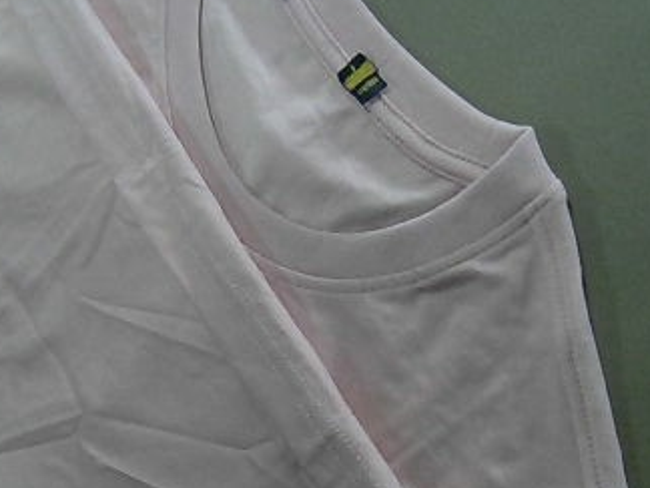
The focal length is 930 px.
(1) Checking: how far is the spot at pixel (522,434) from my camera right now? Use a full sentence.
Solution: The spot at pixel (522,434) is at a depth of 28.0 centimeters.
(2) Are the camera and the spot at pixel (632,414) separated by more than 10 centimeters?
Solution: Yes
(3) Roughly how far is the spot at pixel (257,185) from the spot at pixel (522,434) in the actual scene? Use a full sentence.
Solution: The straight-line distance between the spot at pixel (257,185) and the spot at pixel (522,434) is 13.0 centimeters.
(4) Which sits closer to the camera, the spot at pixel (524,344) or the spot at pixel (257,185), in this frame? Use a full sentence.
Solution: Checking the spot at pixel (524,344) against the spot at pixel (257,185), the one with less depth is the spot at pixel (524,344).
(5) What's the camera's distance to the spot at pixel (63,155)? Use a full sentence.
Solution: From the viewpoint of this photo, the spot at pixel (63,155) is 38.5 centimeters away.
